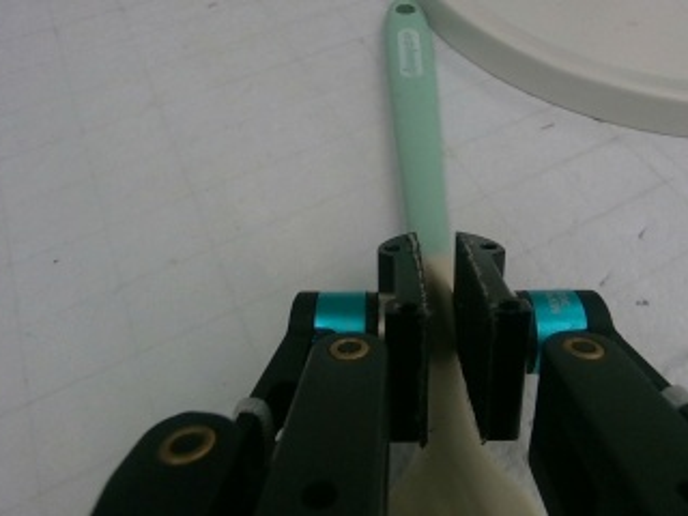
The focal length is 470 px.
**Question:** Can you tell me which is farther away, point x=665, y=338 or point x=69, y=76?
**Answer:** point x=69, y=76

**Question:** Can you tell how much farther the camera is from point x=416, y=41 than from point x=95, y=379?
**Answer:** approximately 0.042 meters

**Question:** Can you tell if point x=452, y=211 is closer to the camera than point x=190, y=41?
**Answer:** yes

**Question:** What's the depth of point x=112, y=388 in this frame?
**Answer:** approximately 0.108 meters

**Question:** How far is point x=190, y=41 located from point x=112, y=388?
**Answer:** approximately 0.119 meters

